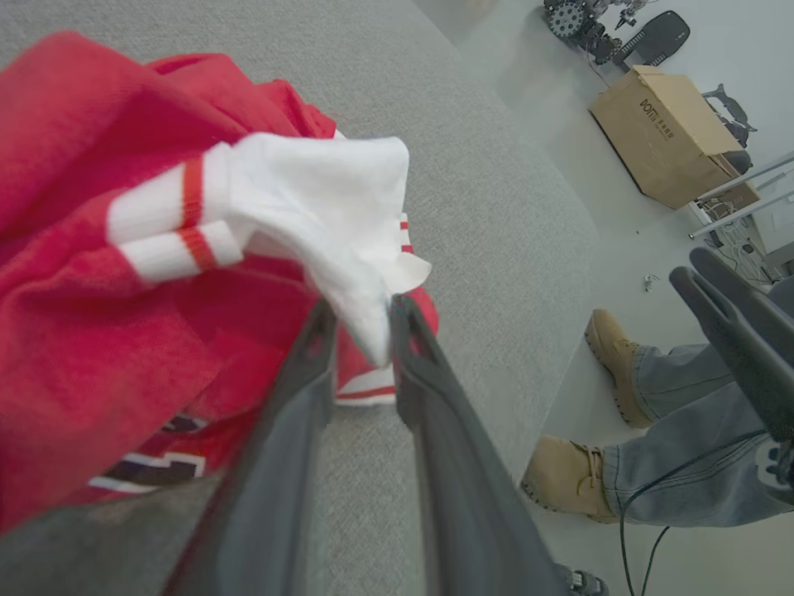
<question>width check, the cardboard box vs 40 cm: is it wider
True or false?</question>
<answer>true</answer>
